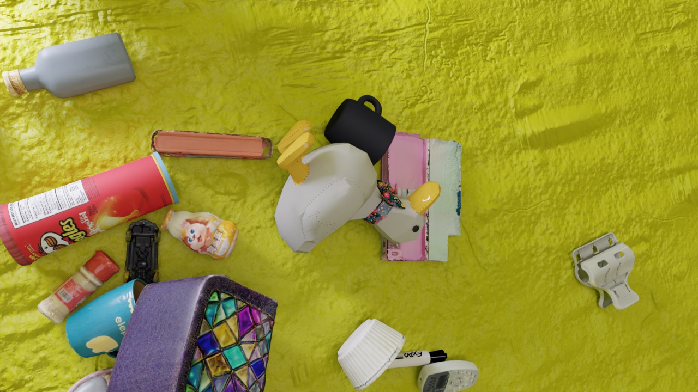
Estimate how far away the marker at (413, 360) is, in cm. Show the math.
Opposite edges: (393, 361), (447, 355)
Actual size across the line of sight ≈ 9.5 cm
Size in pixels = √((447 − 393)² + (361 − 355)²) = 54 px
Focal length ≈ 500 px
Distance from the camera = focal length × actual size / size in pixels = 500 × 9.5 / 54 = 88.0 cm
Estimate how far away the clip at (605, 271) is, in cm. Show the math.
Opposite edges: (605, 234), (605, 307)
Actual size across the line of sight ≈ 15.1 cm
Size in pixels = 307 − 234 = 73 px
Distance from the camera = focal length × actual size / size in pixels = 500 × 15.1 / 73 = 103.4 cm
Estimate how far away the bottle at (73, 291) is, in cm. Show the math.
Opposite edges: (45, 316), (111, 257)
Actual size across the line of sight ≈ 12.3 cm
Size in pixels = √((111 − 45)² + (316 − 257)²) = 89 px
Distance from the camera = focal length × actual size / size in pixels = 500 × 12.3 / 89 = 69.1 cm
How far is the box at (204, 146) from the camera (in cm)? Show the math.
Opposite edges: (151, 142), (272, 147)
Actual size across the line of sight ≈ 18.8 cm
Size in pixels = √((272 − 151)² + (147 − 142)²) = 121 px
Distance from the camera = focal length × actual size / size in pixels = 500 × 18.8 / 121 = 77.7 cm
